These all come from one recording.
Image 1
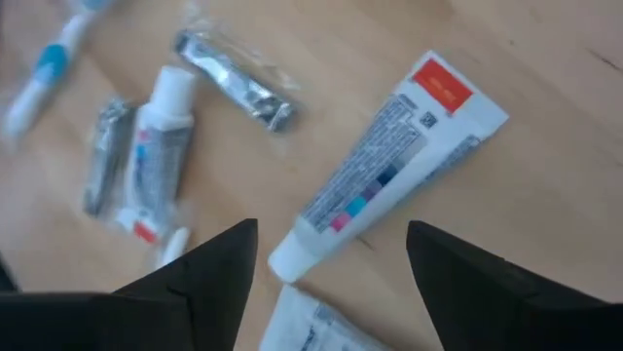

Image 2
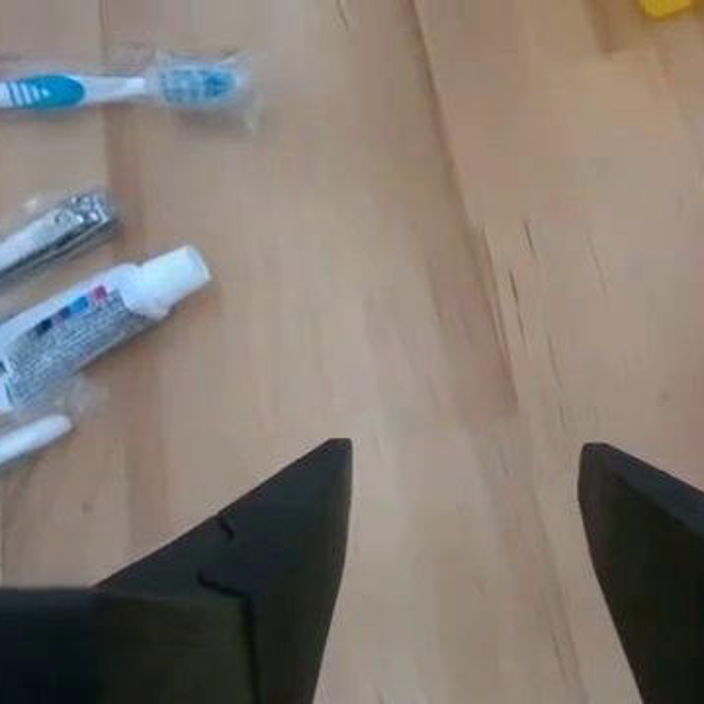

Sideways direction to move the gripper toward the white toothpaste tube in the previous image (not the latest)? right
